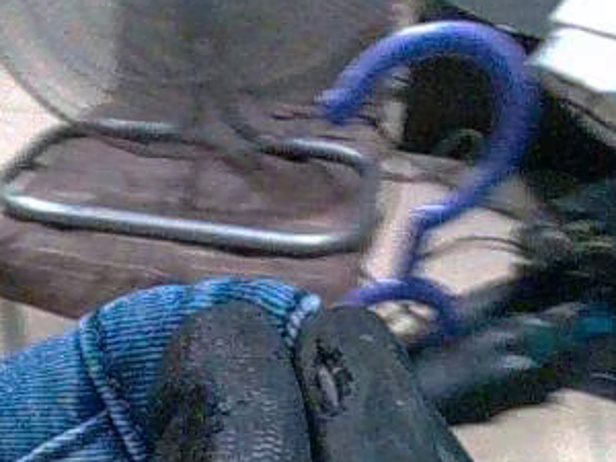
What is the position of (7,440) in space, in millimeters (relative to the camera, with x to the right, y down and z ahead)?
(-40, 28, 105)

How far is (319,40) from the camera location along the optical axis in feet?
2.874

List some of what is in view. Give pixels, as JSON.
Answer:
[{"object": "denim hem", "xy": [152, 335]}]

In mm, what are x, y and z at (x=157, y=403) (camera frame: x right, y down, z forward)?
(-14, 16, 77)

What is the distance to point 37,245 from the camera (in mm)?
871

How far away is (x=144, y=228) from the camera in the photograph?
87.2cm

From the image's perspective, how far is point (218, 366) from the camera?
7.6 centimetres

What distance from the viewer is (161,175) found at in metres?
0.978

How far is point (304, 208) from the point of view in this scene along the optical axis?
3.111ft

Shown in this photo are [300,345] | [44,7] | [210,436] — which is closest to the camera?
[210,436]

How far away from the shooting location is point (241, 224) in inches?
35.71

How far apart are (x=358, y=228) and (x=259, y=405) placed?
32.40 inches

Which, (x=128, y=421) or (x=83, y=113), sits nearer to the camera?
(x=128, y=421)

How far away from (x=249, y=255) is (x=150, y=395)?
0.791m

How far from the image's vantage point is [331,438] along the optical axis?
0.069 metres

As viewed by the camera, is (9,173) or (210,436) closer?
(210,436)

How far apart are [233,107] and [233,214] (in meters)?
0.155

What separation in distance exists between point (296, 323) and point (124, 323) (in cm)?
2.6
